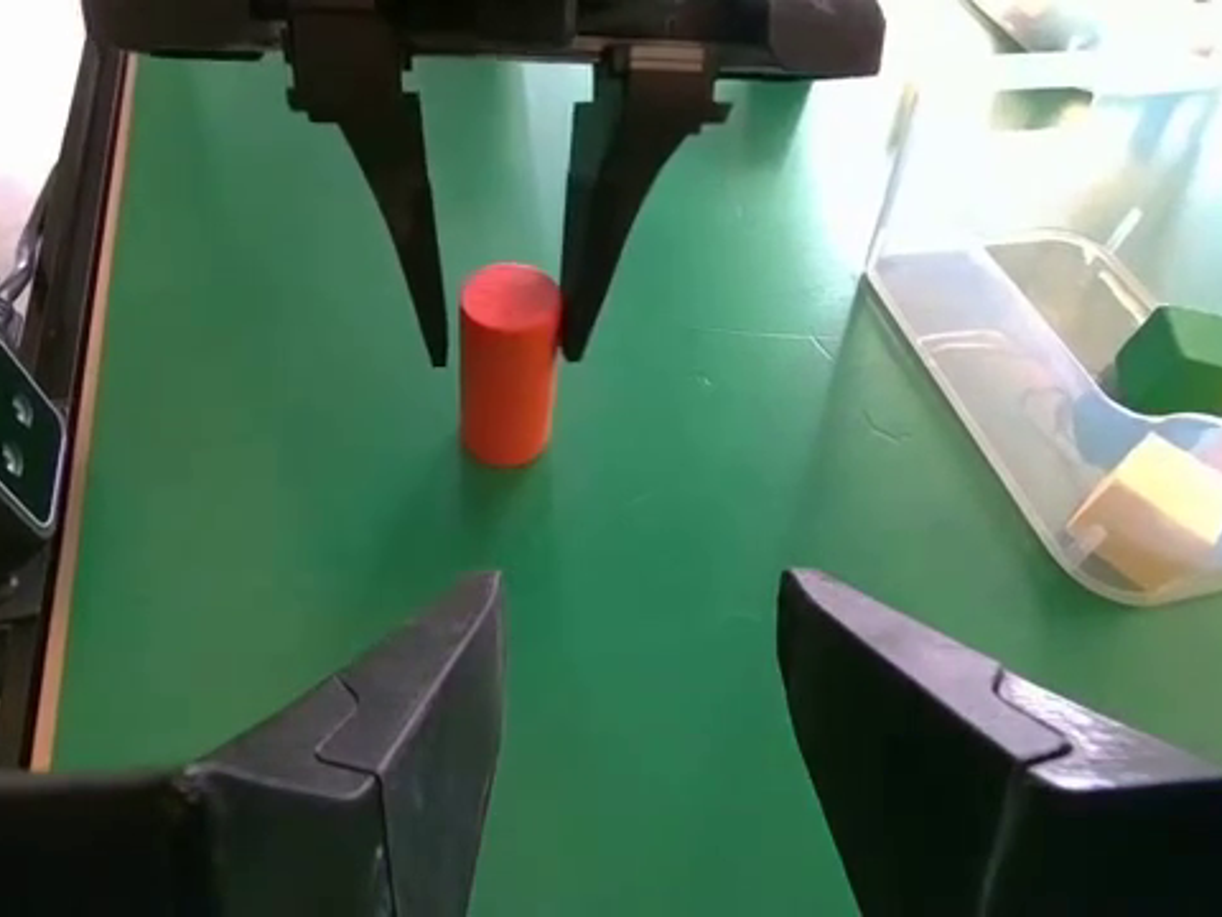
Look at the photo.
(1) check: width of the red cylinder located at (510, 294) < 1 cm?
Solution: Nope.
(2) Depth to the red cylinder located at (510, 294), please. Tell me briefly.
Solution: Approximately 23.0 cm.
